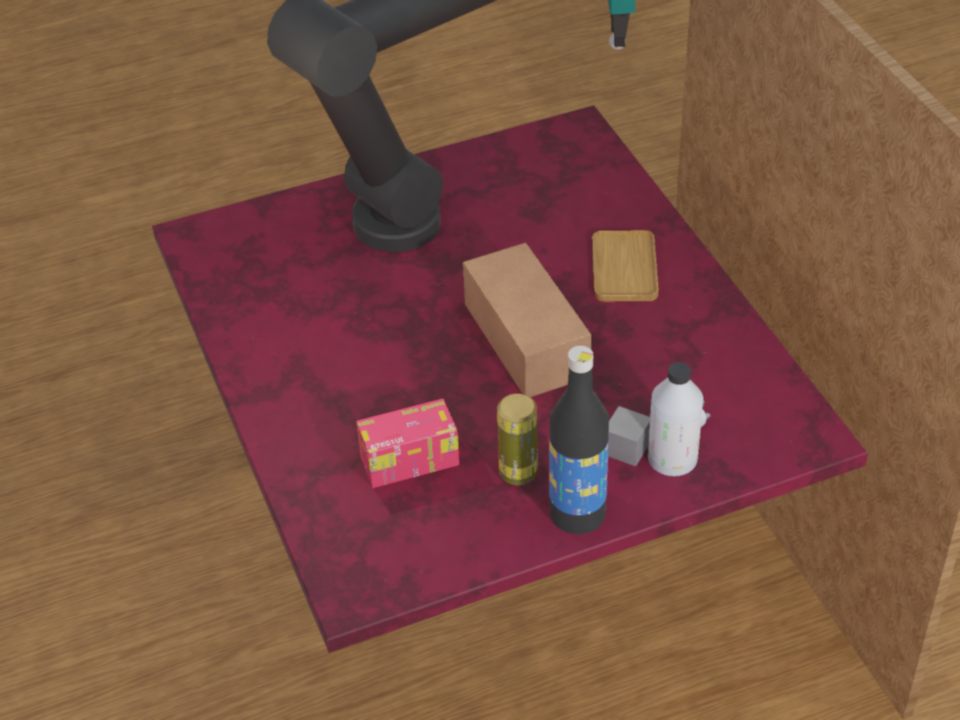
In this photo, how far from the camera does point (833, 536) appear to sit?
2940 millimetres

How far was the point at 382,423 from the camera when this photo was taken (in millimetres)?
2281

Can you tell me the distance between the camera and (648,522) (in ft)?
7.34

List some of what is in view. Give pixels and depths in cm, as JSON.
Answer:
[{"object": "box", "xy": [408, 443], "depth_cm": 225.5}, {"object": "bottle", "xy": [675, 422], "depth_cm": 221.9}]

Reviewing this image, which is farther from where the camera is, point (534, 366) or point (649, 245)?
point (649, 245)

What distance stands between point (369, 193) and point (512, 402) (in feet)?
1.77

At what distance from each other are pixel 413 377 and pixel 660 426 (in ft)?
1.33

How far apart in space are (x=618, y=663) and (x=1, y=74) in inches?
95.01

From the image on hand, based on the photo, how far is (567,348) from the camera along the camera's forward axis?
237.2cm

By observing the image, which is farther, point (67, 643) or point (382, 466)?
point (67, 643)

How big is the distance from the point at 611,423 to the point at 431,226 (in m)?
0.52

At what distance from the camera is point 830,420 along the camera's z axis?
2.36 m

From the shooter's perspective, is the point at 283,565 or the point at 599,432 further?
the point at 283,565

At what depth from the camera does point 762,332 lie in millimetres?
2491

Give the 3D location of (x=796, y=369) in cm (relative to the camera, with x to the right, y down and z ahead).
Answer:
(46.4, 1.4, 243.3)

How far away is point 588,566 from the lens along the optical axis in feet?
10.33

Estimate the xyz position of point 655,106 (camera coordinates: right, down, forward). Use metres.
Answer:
(0.441, -0.638, 4.179)

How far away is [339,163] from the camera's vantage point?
4051 millimetres
